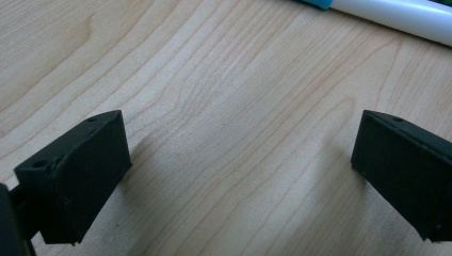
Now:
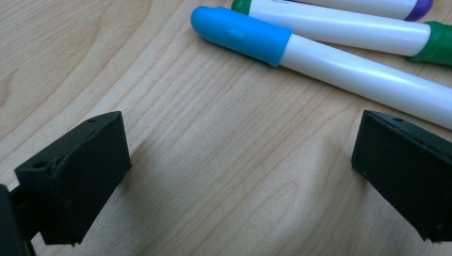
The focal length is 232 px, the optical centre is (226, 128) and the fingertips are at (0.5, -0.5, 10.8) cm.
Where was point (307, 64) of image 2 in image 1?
[357, 3]
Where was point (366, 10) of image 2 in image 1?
out of view
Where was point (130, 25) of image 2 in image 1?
out of view
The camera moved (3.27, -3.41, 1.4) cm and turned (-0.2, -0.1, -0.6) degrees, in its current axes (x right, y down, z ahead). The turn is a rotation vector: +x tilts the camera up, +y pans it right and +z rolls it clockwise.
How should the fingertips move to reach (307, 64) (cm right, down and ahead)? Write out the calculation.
In image 1: (357, 3)
Lens distortion: small
With the camera's turn undone = (357, 3) rotated by (0.2, 0.1, 0.6) degrees = (359, 3)
Disparity in y = 3 − 64 = -61 px
Pixels from centre = 3 − 128 = -125 px
Depth = (focal length × move down − pixels from centre × move ahead) / disparity = (232 × (-3.41) − (-125) × 1.4) / (-61) = (-791.12 − (-175)) / (-61) = -616.12 / (-61) = 10.1 cm
Right of the camera = (x − centre x) × depth / focal length = (307 − 226) × 10.1 / 232 = 3.5 cm
Down from the camera = (y − centre y) × depth / focal length = (64 − 128) × 10.1 / 232 = -2.8 cm
From the fingertips = (right, down, depth) − fingertips = (3.5, -2.8, 10.1) − (0.5, -0.5, 10.8) = (3.0, -2.3, -0.7) cm
Between the fingers? no
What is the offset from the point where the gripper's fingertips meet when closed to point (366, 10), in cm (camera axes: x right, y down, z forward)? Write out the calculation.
In image 1: out of view, so can't triangulate
Estimated depth ≈ 11.8 cm
Right of the camera = (x − centre x) × depth / focal length = (366 − 226) × 11.8 / 232 = 7.1 cm
Down from the camera = (y − centre y) × depth / focal length = (10 − 128) × 11.8 / 232 = -6.0 cm
From the fingertips = (right, down, depth) − fingertips = (7.1, -6.0, 11.8) − (0.5, -0.5, 10.8) = (6.6, -5.5, 1.0) cm
Between the fingers? no
